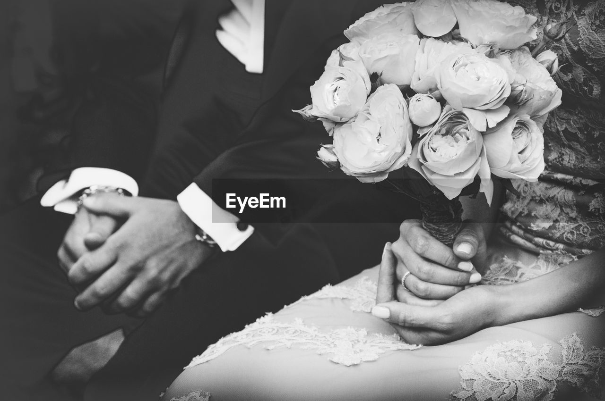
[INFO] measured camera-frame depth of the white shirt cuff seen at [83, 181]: 30.5 in
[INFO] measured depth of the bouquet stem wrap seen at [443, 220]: 26.2 in
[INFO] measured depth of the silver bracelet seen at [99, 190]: 30.6 in
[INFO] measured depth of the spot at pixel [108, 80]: 30.1 in
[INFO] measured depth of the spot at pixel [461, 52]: 23.8 in
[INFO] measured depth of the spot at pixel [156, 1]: 30.0 in
